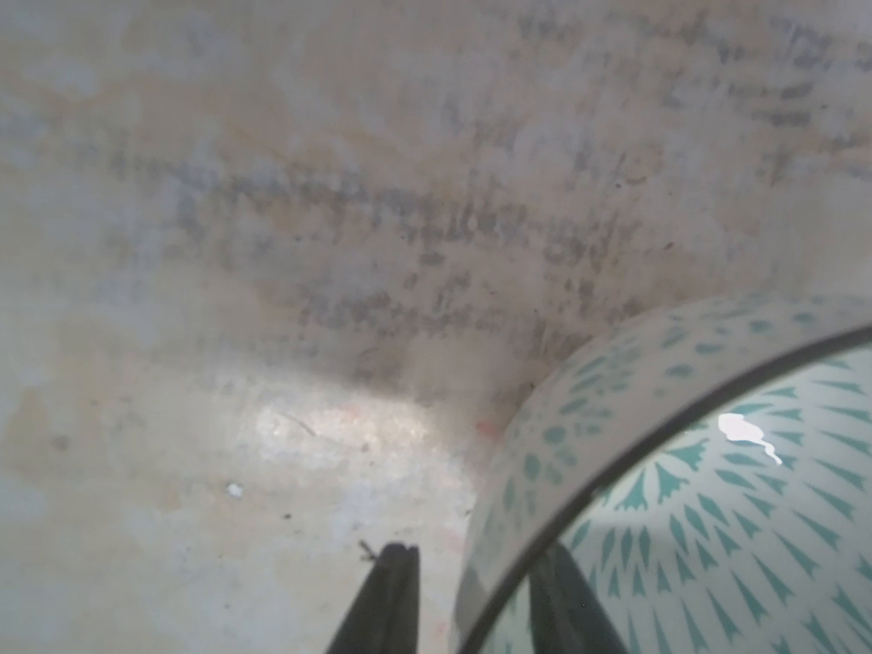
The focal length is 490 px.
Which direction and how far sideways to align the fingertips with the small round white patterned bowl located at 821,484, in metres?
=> Should be 0.085 metres to the right.
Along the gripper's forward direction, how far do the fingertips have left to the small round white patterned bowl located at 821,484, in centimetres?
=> Around 2.0 centimetres to go.
